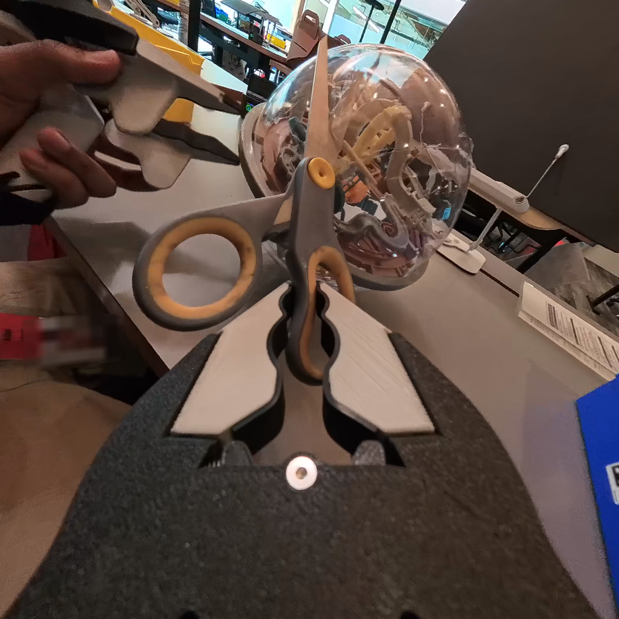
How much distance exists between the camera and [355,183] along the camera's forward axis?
0.167 metres

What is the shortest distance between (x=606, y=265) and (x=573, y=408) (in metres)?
6.106

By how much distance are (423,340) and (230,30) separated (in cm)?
299.6

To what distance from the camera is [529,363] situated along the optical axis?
358 millimetres

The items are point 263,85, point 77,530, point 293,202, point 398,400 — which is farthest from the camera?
point 263,85

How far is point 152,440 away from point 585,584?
30.2cm

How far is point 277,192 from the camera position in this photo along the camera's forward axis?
0.176 meters

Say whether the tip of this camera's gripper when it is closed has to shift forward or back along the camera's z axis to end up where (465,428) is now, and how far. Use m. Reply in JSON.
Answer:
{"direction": "back", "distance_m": 0.088}

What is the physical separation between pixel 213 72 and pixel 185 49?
52.9cm

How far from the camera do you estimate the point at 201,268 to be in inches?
9.92

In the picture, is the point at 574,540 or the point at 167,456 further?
the point at 574,540

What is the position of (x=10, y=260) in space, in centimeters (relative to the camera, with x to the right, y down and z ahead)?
(-43.8, -7.2, 38.0)

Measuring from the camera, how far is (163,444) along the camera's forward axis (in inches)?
2.40

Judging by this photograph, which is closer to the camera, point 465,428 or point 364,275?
point 465,428

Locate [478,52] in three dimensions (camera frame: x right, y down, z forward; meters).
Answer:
(0.292, -0.445, 0.449)

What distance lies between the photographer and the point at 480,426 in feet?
0.214

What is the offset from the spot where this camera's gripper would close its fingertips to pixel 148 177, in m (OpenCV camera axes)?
(-0.134, -0.096, 0.064)

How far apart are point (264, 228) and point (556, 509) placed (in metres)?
0.316

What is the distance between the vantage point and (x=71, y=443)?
0.198 meters

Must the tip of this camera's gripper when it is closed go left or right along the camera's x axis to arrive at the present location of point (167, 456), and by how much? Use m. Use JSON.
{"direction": "left", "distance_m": 0.032}

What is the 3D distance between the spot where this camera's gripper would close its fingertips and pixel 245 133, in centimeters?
12.0

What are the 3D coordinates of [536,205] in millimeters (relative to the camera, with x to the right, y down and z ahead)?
(347, -159, 397)

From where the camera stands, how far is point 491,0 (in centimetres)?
44.4

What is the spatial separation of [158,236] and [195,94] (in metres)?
0.134

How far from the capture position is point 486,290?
18.99 inches

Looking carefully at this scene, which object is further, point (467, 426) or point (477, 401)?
point (477, 401)

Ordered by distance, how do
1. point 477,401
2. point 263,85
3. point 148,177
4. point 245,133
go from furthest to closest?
point 263,85, point 477,401, point 148,177, point 245,133
